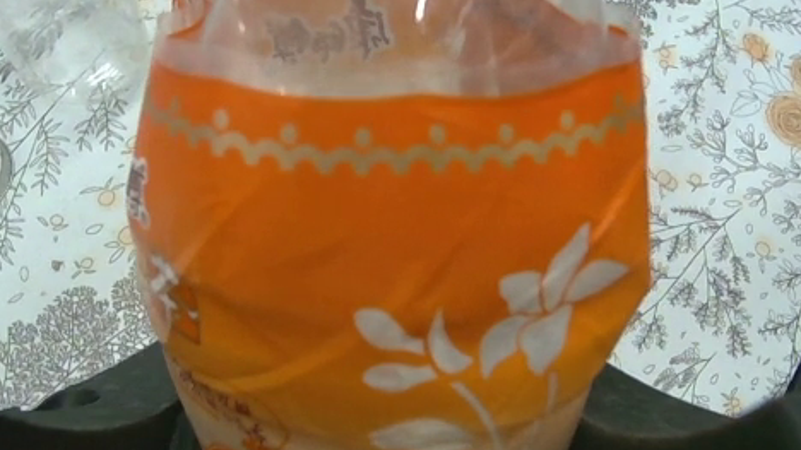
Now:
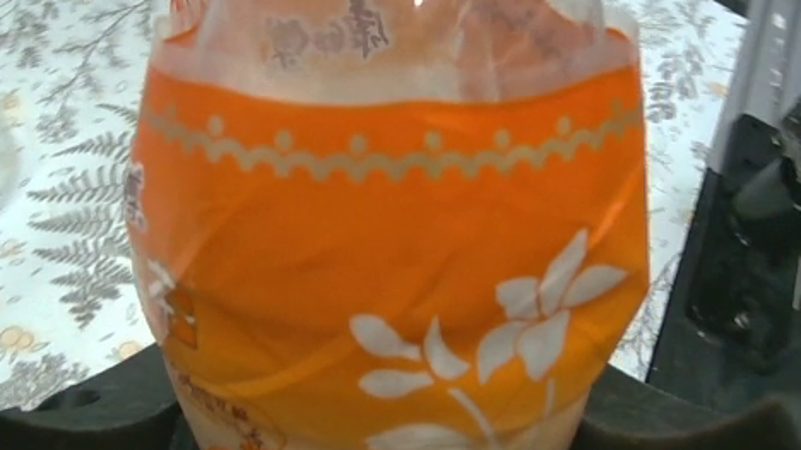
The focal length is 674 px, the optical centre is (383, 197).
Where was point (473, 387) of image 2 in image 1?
moved
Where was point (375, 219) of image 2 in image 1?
moved
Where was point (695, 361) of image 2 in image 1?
on the gripper
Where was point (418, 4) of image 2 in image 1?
moved
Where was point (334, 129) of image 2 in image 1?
moved
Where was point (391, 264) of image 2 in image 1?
moved
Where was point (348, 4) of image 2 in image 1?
moved
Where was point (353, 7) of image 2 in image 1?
moved
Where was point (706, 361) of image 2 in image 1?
on the gripper
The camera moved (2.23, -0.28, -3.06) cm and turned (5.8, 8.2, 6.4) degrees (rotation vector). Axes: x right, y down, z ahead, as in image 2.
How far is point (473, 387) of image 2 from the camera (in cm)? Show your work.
Same point in image 1: it moved, so can't triangulate
Estimated depth ~ 6.6 cm
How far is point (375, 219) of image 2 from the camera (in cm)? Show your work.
Same point in image 1: it moved, so can't triangulate
Estimated depth ~ 5.9 cm
